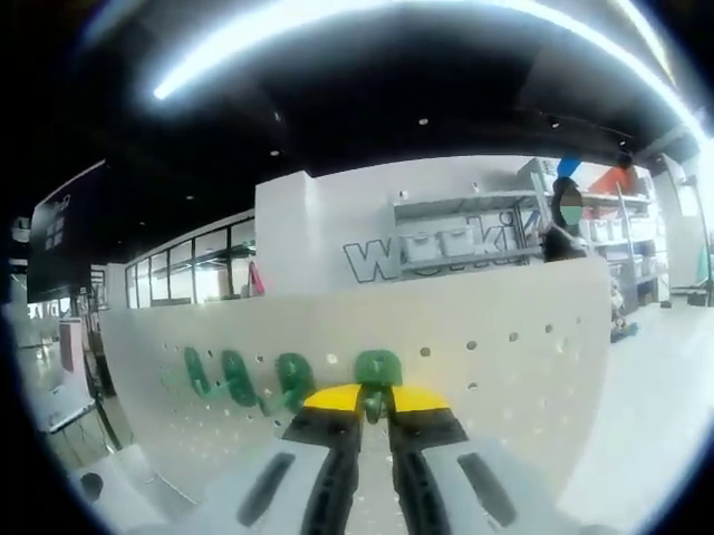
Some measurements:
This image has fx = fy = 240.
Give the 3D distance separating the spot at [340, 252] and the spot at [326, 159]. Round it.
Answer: 1.14 meters
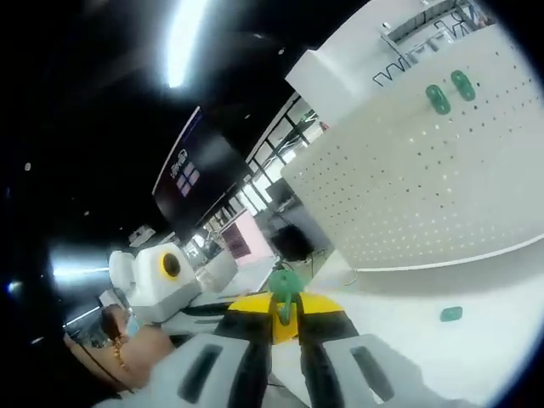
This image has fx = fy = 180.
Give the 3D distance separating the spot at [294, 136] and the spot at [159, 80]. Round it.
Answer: 3.30 meters
